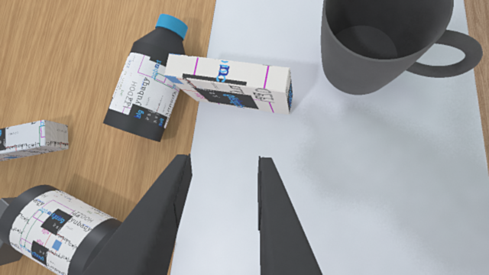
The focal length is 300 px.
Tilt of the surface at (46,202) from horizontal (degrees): 53
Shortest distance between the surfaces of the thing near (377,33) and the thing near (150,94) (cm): 12.9
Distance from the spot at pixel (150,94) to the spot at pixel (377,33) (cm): 22.4
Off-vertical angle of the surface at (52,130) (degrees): 0
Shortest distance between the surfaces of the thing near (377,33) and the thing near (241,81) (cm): 3.2
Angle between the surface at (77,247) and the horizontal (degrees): 18
